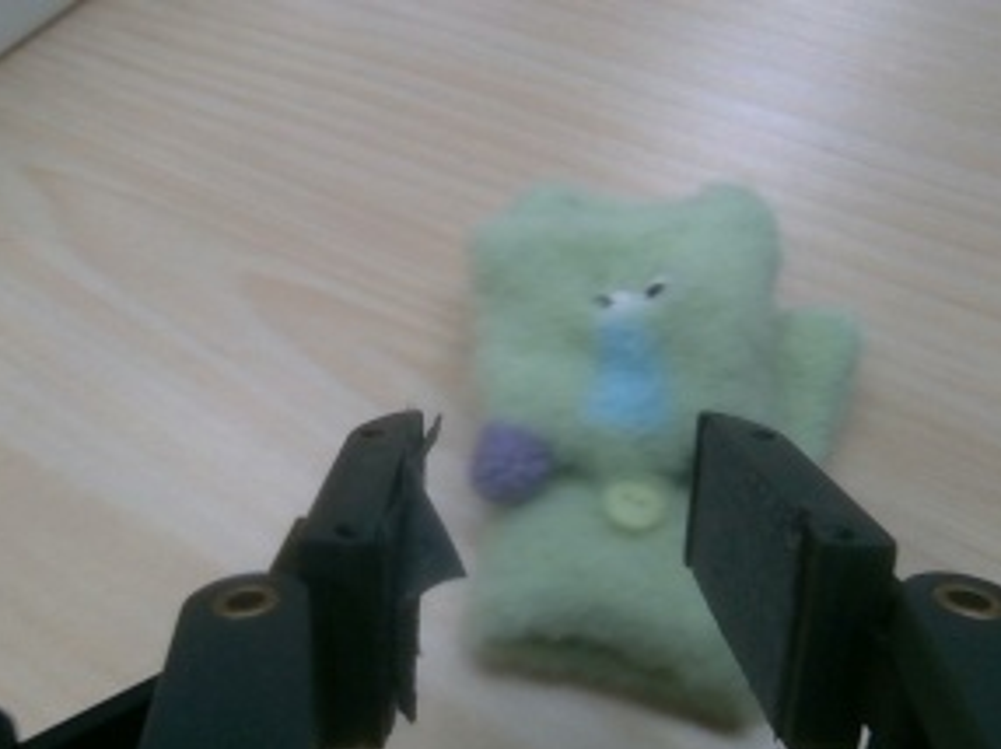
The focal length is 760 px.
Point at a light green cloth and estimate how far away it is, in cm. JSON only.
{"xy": [635, 337], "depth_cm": 15.0}
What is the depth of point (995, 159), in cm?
20.6
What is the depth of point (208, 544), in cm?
15.7
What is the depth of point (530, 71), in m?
0.23
